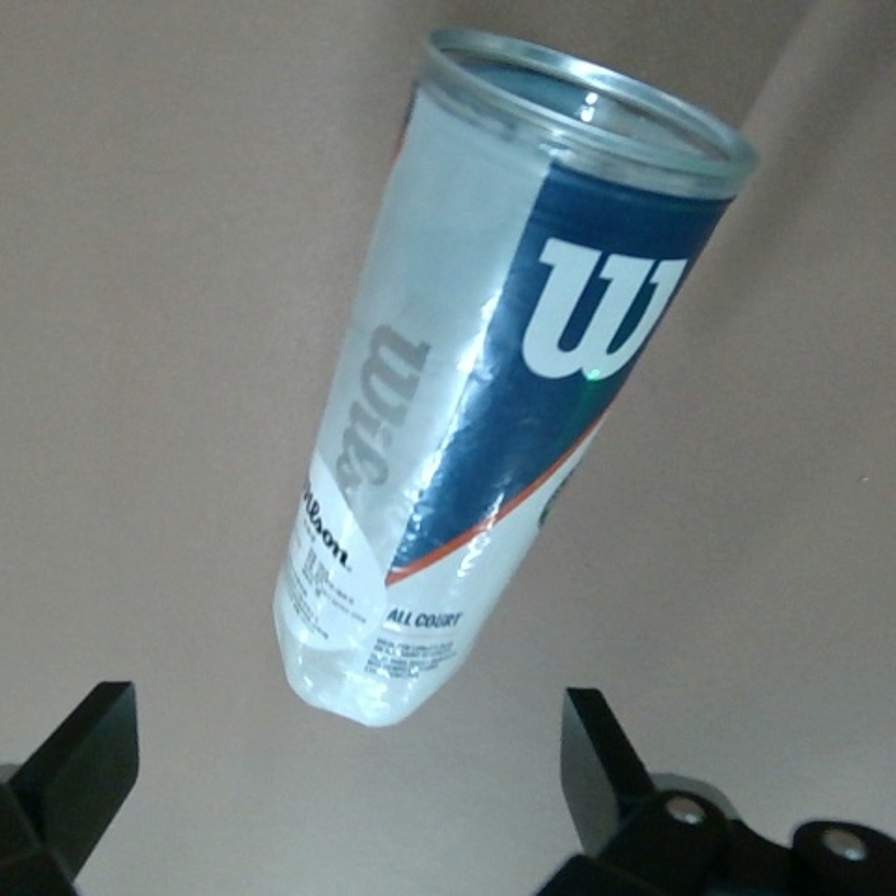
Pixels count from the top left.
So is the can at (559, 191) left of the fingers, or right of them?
Right
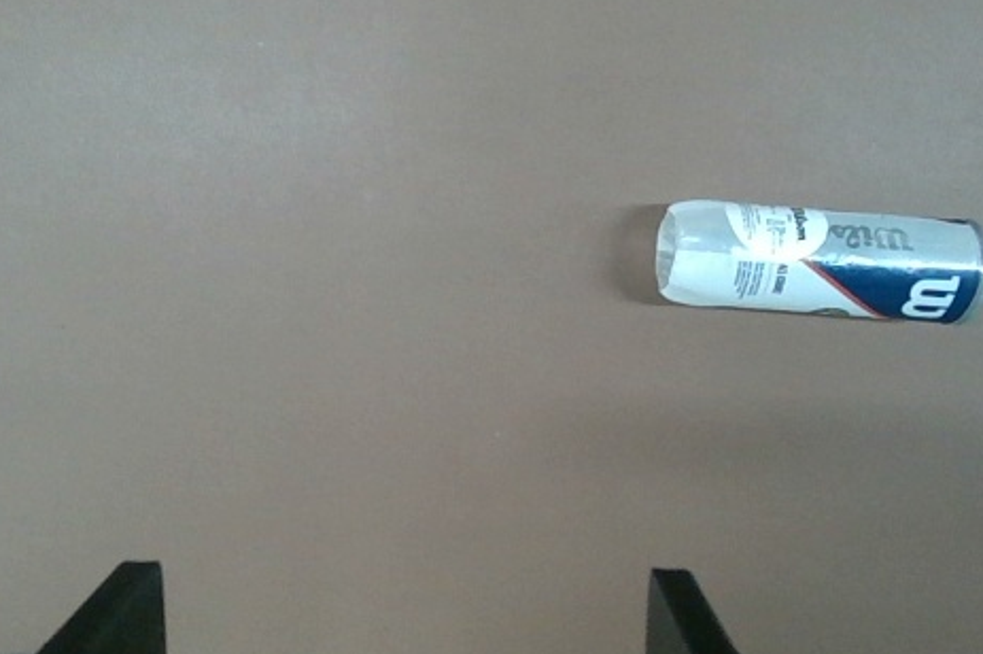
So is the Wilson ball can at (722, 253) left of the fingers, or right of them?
Right
